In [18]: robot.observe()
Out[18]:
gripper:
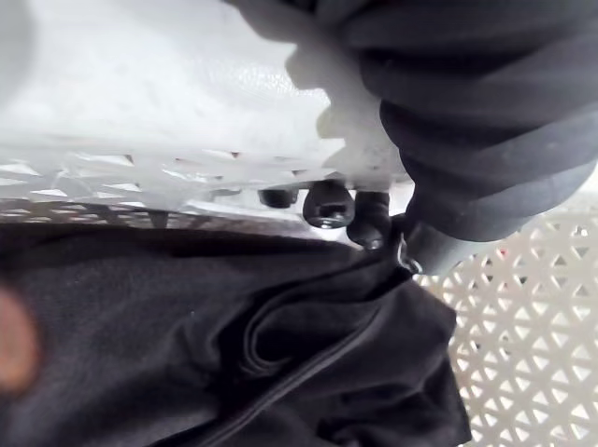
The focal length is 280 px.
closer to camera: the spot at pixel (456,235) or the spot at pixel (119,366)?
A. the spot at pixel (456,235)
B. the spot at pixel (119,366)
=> A
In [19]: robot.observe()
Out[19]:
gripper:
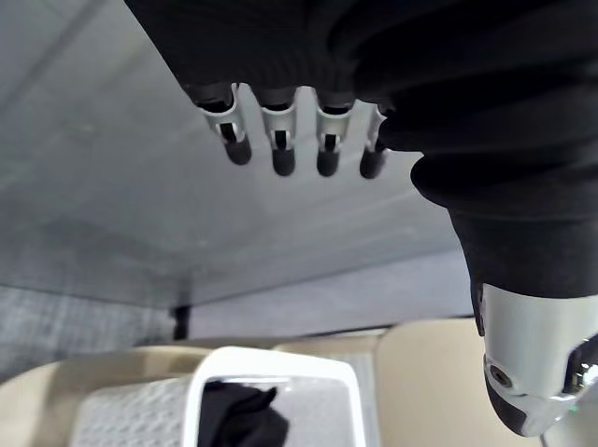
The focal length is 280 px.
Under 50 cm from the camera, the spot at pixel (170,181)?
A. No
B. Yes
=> B
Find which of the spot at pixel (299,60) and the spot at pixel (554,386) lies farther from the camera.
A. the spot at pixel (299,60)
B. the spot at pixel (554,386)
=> B
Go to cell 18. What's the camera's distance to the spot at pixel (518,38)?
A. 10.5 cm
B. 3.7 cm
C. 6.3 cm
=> B
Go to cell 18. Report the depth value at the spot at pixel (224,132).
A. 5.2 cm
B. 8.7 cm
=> B
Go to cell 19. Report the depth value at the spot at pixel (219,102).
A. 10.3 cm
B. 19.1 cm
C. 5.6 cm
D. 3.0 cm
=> A
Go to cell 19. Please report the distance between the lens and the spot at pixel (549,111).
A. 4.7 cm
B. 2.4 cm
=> A
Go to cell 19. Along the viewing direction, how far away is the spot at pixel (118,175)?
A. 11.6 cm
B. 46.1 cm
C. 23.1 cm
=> C
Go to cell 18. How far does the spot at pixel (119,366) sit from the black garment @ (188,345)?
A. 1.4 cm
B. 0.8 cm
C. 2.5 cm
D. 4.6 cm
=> C
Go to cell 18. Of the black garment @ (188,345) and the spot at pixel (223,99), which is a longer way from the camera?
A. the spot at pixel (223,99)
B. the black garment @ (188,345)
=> B
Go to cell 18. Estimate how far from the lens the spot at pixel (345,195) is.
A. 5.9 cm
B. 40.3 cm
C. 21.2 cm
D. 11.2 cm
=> D
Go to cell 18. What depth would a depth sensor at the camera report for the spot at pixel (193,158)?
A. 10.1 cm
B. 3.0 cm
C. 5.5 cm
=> A
